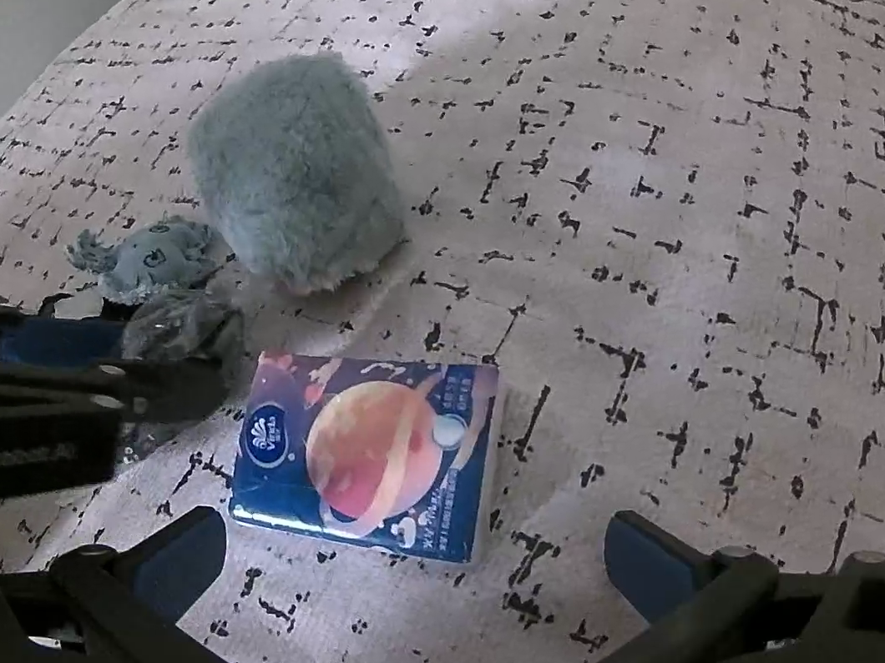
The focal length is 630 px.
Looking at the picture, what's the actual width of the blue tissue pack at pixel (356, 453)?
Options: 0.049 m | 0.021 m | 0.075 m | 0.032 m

0.049 m

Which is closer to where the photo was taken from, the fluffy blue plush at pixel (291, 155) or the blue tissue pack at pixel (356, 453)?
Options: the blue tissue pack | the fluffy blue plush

the blue tissue pack

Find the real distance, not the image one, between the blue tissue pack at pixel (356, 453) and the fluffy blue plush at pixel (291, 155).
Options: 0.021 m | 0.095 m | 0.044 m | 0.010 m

0.095 m

